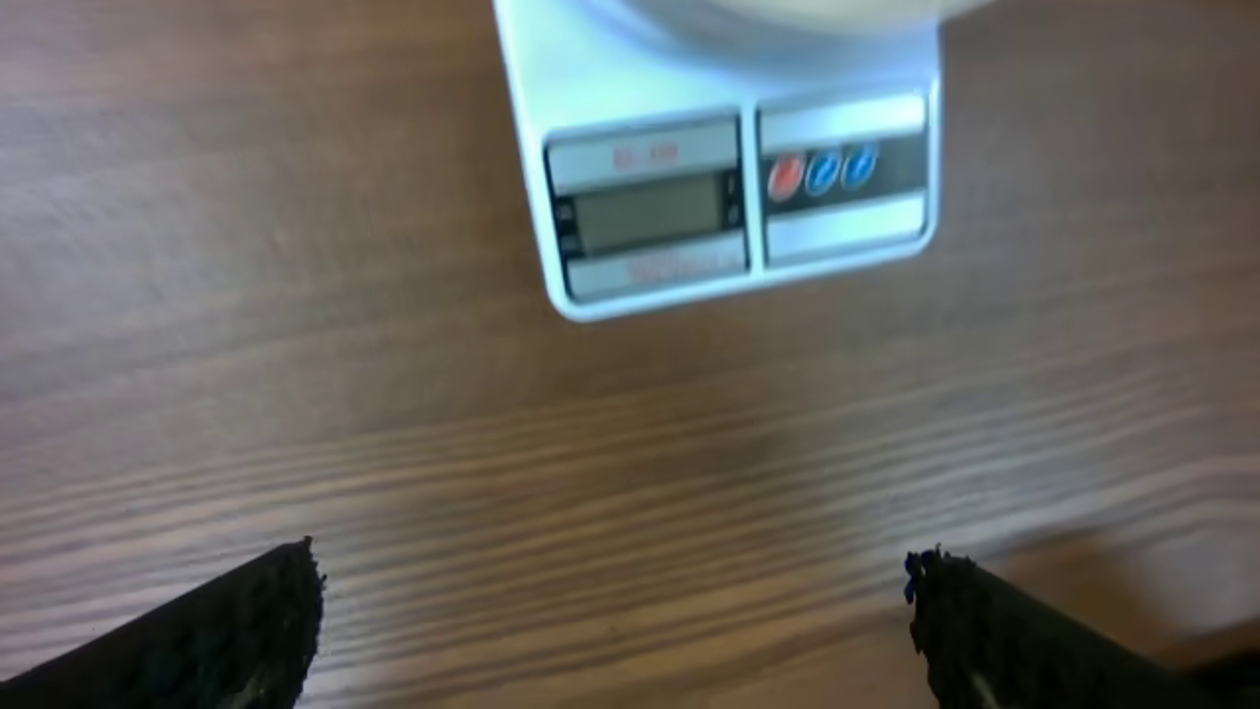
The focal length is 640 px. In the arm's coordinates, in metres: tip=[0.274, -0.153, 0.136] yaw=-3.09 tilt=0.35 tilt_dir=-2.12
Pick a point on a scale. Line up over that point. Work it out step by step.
Scale: pixel (729, 136)
Spot straight below the gripper: (548, 377)
Error right in the picture ~ 0.060 m
Error up in the picture ~ 0.086 m
Picture right, in the arm's axes = (cos(yaw), sin(yaw)) = (cos(-3.09), sin(-3.09)) = (-0.999, -0.052)
Picture up, in the arm's axes = (-sin(yaw), cos(yaw)) = (0.052, -0.999)
Move = error right * picture right + error up * picture up = 0.060 * (-0.999, -0.052) + 0.086 * (0.052, -0.999) = (-0.055, -0.089) m
Target = tip + move = (0.274, -0.153) + (-0.055, -0.089) = (0.219, -0.242) m
Length of the move = sqrt((-0.055)**2 + (-0.089)**2) = 0.105 m
Lined up before moving (within 0.02 m)? 0.105 >= 0.02, so no
